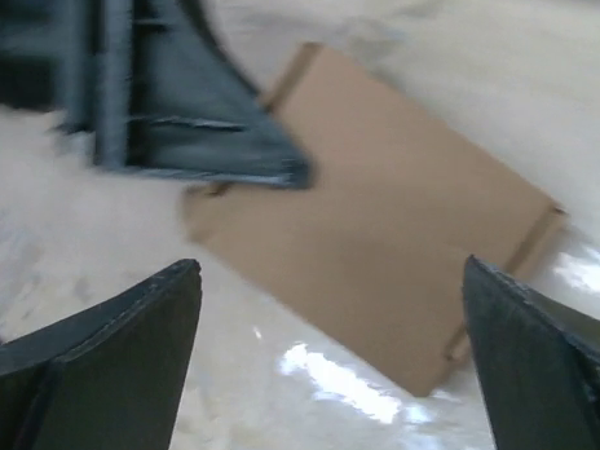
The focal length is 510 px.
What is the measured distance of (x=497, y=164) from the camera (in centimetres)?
21.5

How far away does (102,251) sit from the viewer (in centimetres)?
38.4

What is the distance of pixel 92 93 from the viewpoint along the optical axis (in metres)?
0.21

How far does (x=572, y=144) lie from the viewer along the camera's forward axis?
23.5 cm

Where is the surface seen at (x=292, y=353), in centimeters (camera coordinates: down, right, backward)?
(7.1, -0.4, -28.5)

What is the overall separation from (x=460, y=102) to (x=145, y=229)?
0.755ft

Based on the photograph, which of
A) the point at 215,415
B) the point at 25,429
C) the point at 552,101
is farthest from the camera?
the point at 215,415

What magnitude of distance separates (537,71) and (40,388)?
26.0 cm

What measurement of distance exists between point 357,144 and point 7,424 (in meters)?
0.18

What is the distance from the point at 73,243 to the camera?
403mm

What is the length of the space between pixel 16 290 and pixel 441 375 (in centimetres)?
35.3

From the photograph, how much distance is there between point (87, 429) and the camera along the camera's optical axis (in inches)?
3.27

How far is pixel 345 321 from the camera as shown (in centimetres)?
23.3

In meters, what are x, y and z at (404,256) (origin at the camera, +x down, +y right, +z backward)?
(0.014, 0.046, -0.222)

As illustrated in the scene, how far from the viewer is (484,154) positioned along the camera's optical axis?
8.49 inches

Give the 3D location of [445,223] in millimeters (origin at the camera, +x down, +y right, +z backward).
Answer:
(-1, 63, -218)

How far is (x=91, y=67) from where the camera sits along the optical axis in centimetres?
20.9

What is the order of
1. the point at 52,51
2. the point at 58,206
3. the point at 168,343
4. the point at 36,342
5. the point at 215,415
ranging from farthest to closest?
1. the point at 58,206
2. the point at 215,415
3. the point at 52,51
4. the point at 168,343
5. the point at 36,342

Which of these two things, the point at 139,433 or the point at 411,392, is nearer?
the point at 139,433

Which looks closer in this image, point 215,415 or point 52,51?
point 52,51

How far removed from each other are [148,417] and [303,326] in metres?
0.18

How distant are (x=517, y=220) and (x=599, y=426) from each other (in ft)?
0.51

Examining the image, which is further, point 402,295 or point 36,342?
point 402,295
